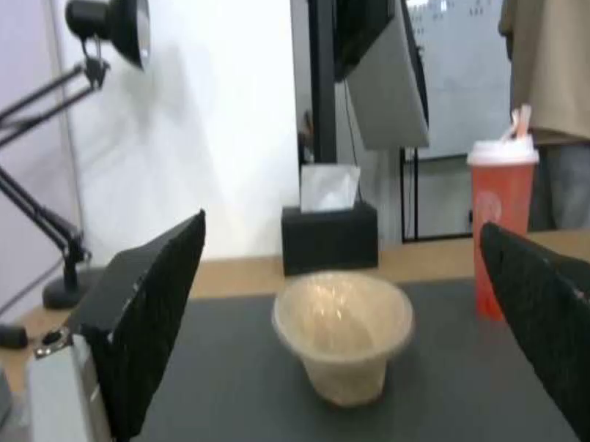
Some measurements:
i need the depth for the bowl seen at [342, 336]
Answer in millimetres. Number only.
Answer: 434
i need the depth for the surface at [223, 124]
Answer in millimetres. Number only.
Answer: 839
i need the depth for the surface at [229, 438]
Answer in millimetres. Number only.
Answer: 341
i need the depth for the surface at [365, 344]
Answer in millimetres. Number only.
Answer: 409
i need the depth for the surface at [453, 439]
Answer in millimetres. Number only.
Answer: 308
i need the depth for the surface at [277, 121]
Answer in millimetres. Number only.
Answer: 837
